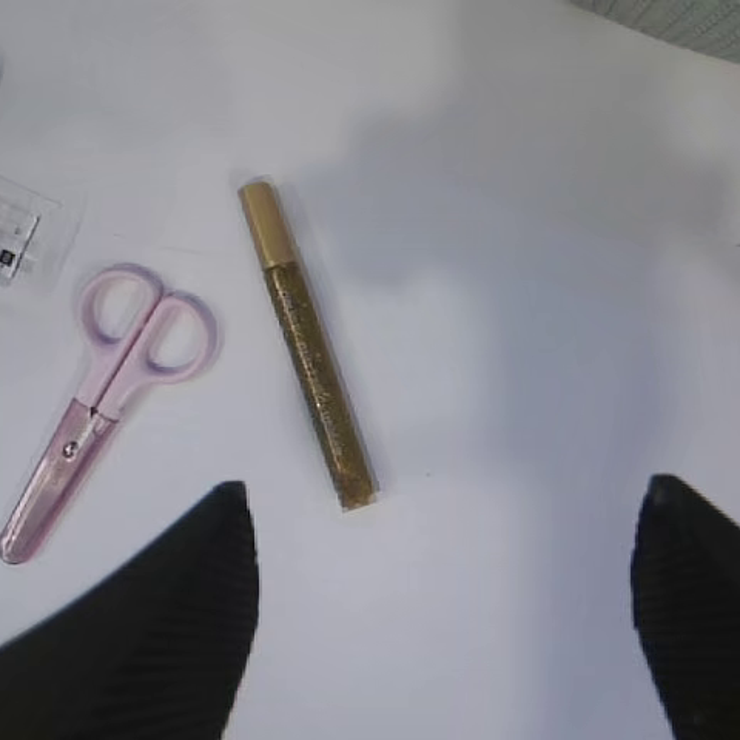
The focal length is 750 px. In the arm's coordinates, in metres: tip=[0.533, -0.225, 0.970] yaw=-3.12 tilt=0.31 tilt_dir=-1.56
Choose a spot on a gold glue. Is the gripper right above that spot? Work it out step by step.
Gold glue: at (309, 349)
Going straight down, the gripper lands at: (432, 354)
Gap right in the image ≈ -0.046 m
Gap up in the image ≈ 0.004 m
Image right, in the arm's axes = (cos(yaw), sin(yaw)) = (cos(-3.12), sin(-3.12)) = (-1.000, -0.022)
Image up, in the arm's axes = (-sin(yaw), cos(yaw)) = (0.022, -1.000)
Move = gap right × image right + gap up × image up = -0.046 × (-1.000, -0.022) + 0.004 × (0.022, -1.000) = (0.046, -0.003) m
Goal = tip + move = (0.533, -0.225) + (0.046, -0.003) = (0.579, -0.228) m
Distance to move = √(0.046² + (-0.003)²) = 0.046 m
Lined up (within 0.02 m)? 0.046 ≥ 0.02, so no
